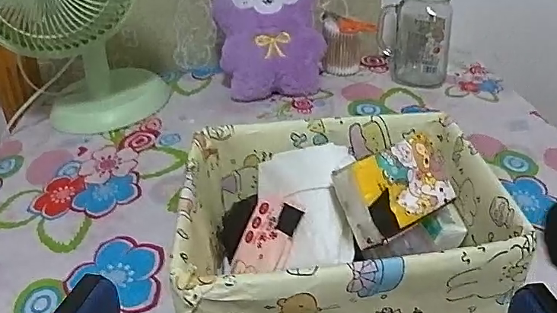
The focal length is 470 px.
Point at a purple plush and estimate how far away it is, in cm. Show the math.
Location: (268, 33)
Edge pixels: (221, 29), (312, 14)
Size in pixels = √((312 - 221)² + (29 - 14)²) = 92 px
Real size ≈ 12.3 cm
Distance from the camera = focal length · real size / size in pixels = 470 · 12.3 / 92 = 62.8 cm
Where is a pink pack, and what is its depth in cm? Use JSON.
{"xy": [265, 234], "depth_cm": 29.8}
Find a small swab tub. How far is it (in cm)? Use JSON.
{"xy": [345, 48], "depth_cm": 65.4}
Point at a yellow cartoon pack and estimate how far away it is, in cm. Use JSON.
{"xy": [402, 181], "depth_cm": 27.7}
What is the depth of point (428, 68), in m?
0.620
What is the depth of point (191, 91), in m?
0.638
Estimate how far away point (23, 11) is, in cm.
41.2
